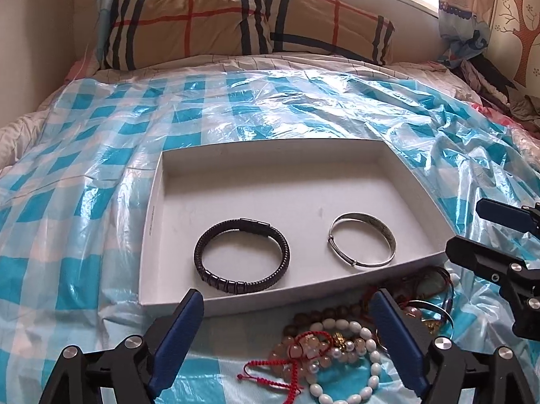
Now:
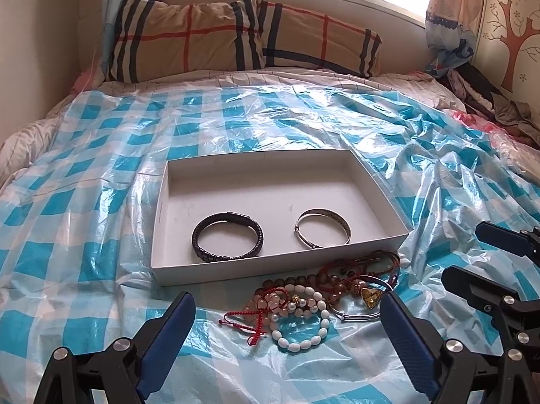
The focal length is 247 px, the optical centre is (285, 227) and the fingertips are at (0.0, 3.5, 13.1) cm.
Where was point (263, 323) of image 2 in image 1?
[298, 376]
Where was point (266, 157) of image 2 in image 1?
[284, 147]
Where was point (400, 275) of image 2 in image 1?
[454, 298]
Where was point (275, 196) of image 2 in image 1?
[298, 197]
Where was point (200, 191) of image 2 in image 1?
[204, 189]
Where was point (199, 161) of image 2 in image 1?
[202, 151]
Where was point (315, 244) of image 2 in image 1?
[354, 260]
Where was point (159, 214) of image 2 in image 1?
[150, 222]
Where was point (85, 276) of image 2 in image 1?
[63, 303]
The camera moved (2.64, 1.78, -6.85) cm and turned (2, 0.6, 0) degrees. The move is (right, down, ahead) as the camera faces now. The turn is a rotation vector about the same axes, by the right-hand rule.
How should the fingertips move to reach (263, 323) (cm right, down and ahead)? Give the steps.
Match in image 1: (298, 376)
Lens distortion: too large to triangulate
Estimated depth ≈ 20.7 cm
Right of the camera ≈ -2.0 cm
Down from the camera ≈ 8.6 cm
From the fingertips = (right, down, depth) - fingertips = (-2.0, 8.6, 20.7) - (0.0, 3.5, 13.1) = (-2.0, 5.1, 7.6) cm
Between the fingers? no
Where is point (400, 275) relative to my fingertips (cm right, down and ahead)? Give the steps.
Match in image 1: (454, 298)
Lens distortion: too large to triangulate
Estimated depth ≈ 25.3 cm
Right of the camera ≈ 12.9 cm
Down from the camera ≈ 5.5 cm
From the fingertips = (right, down, depth) - fingertips = (12.9, 5.5, 25.3) - (0.0, 3.5, 13.1) = (12.9, 2.0, 12.2) cm
Between the fingers? no
